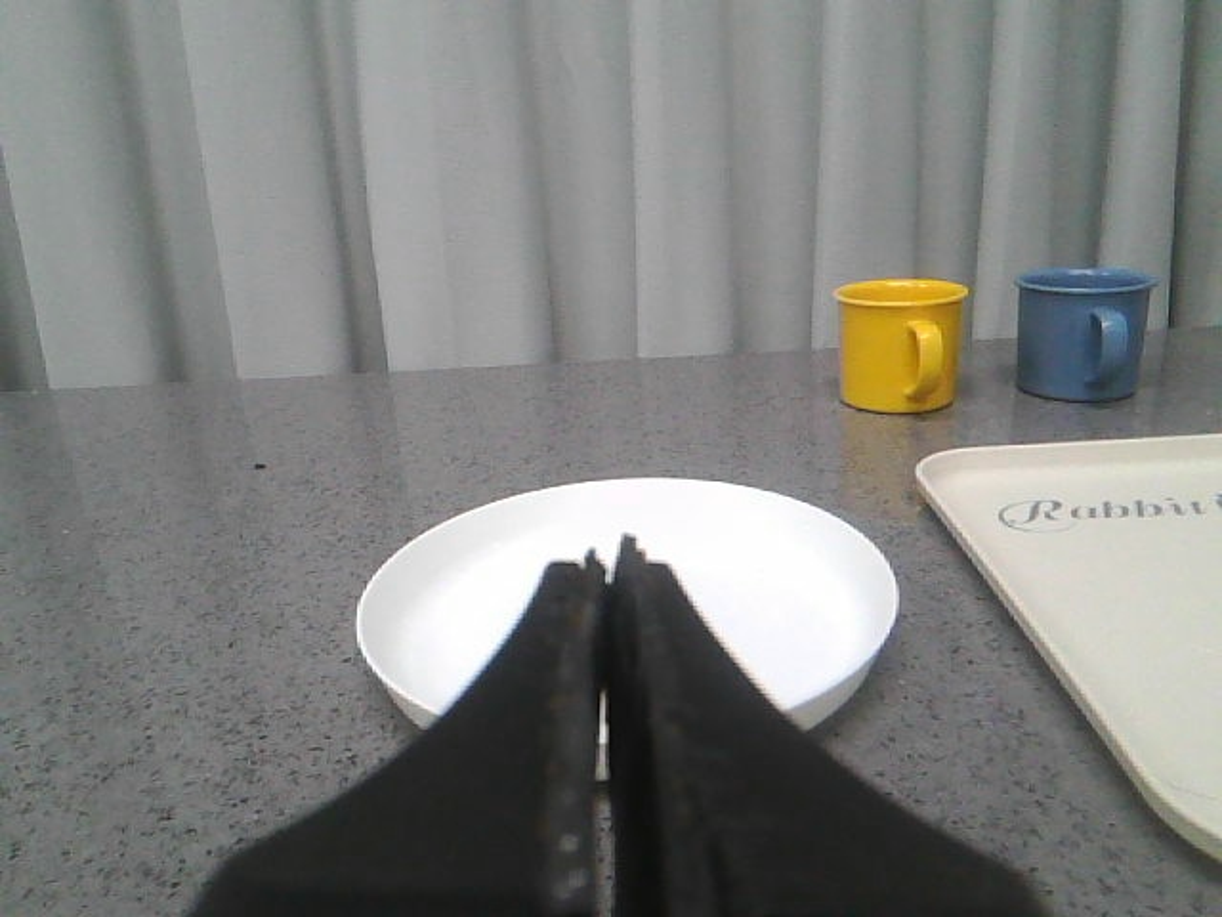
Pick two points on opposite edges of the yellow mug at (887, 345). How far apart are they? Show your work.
Real size: about 6.5 cm
Opposite edges: (841, 345), (957, 345)
Apparent size = 957 - 841 = 116 px
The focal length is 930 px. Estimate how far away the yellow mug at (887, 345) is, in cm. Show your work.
Distance from the camera = focal length * real size / apparent size = 930 * 6.5 / 116 = 52.1 cm
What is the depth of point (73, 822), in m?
0.257
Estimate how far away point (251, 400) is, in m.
0.694
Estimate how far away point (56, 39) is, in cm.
65.6
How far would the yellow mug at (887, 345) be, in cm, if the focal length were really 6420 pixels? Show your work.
Distance from the camera = focal length * real size / apparent size = 6420 * 6.5 / 116 = 359.7 cm
